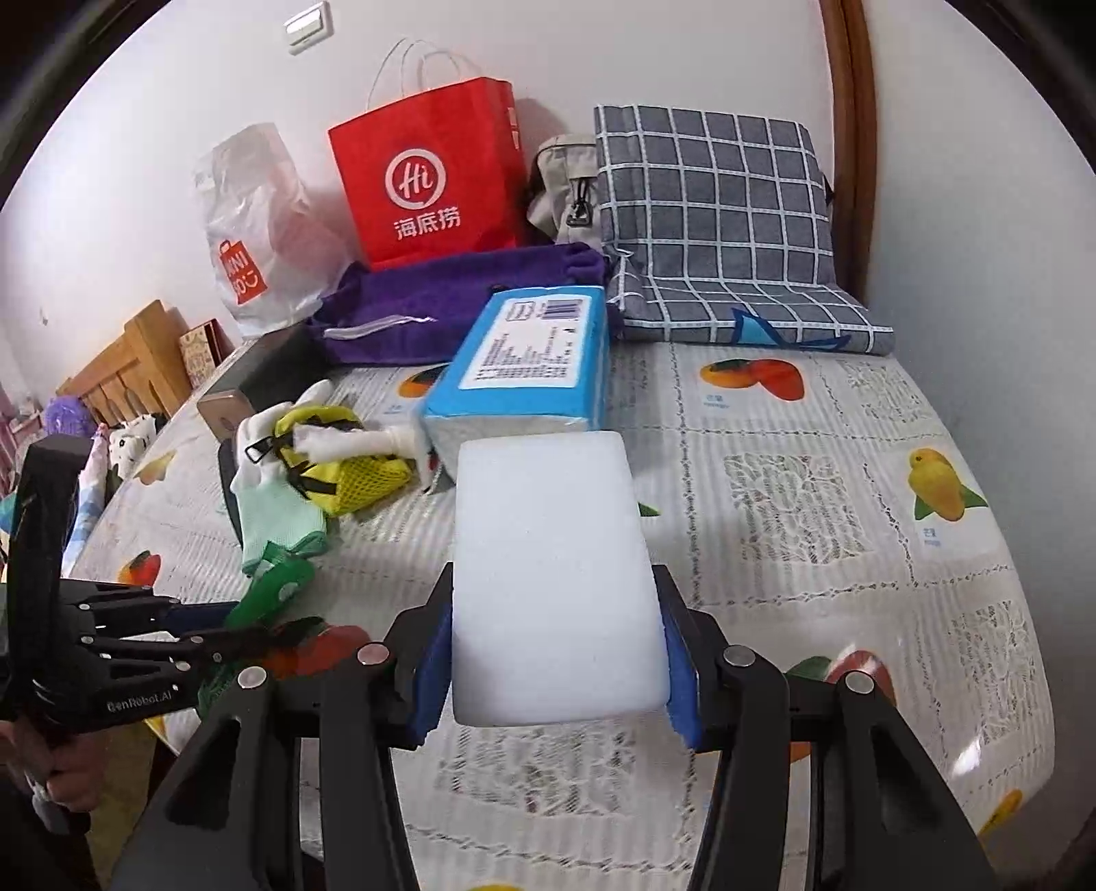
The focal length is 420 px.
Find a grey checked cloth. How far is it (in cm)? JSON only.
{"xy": [713, 205], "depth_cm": 36.8}
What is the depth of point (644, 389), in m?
0.29
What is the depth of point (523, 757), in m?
0.14
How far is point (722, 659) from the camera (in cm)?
7.2
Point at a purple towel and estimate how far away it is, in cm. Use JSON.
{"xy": [451, 289], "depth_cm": 49.0}
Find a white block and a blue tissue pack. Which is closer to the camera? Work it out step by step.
White block: pixel (557, 620), depth ≈ 8.9 cm
Blue tissue pack: pixel (531, 366), depth ≈ 22.8 cm
Compare the depths: 8.9 < 22.8
Answer: white block
